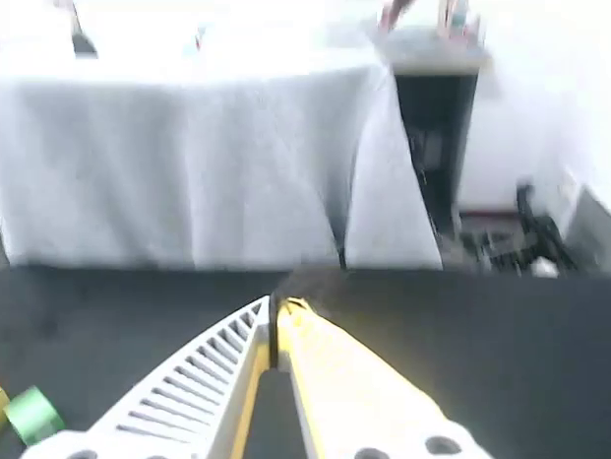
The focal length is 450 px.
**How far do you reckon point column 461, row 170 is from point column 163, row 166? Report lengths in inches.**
about 49.2 in

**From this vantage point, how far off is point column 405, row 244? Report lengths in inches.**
about 22.5 in

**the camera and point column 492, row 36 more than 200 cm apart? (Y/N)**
N

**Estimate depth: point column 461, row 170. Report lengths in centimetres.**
about 153.9 cm

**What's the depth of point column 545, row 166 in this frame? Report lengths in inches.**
about 59.4 in

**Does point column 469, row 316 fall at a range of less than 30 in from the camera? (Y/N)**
Y

